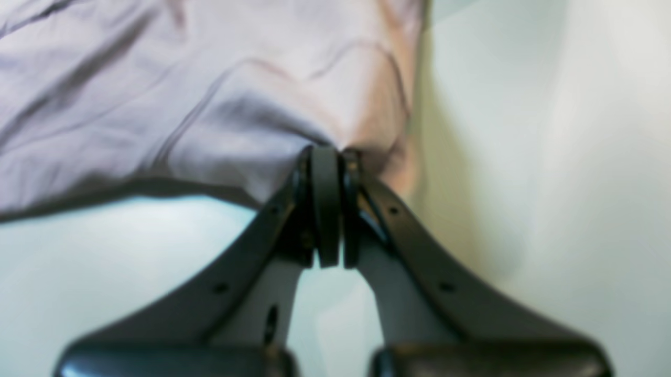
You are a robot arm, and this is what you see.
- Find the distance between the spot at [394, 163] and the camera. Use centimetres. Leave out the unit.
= 18.1
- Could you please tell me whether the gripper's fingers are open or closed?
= Closed, or very nearly so
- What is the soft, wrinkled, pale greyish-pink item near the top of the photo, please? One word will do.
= Cloth
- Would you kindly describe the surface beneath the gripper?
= A pale, smooth surface
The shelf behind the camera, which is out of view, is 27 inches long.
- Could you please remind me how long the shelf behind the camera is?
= 27 inches
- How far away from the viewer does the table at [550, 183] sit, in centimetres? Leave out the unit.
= 18.3
